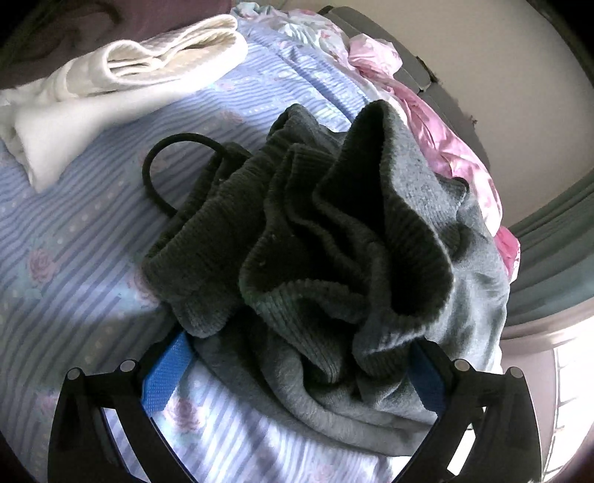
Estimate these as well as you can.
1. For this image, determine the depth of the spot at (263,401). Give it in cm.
about 9.2 cm
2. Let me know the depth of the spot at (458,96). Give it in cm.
about 111.9 cm
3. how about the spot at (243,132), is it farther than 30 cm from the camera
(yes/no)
no
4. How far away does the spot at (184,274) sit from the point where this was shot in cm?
about 7.9 cm
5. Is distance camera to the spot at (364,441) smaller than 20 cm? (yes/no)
yes
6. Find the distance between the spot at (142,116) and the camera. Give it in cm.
about 11.0 cm
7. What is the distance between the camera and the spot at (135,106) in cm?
about 9.3 cm
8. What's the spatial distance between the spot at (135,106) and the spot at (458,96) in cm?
about 208.3 cm
